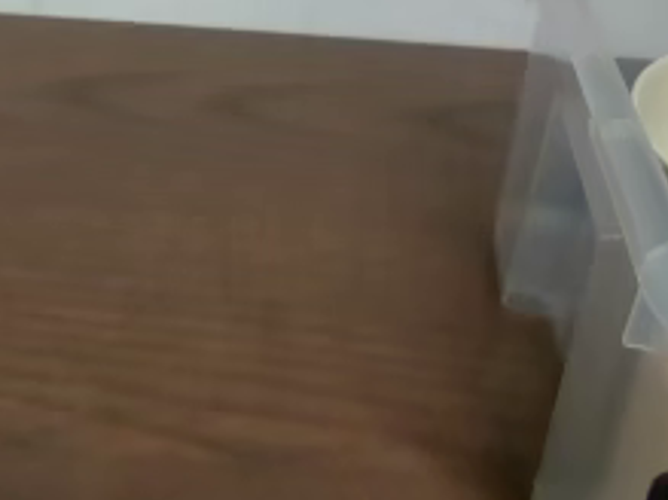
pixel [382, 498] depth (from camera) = 33.5 cm
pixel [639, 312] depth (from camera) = 22.3 cm
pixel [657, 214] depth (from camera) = 23.9 cm
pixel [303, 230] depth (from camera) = 45.1 cm
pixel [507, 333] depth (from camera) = 41.7 cm
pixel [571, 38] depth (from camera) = 32.0 cm
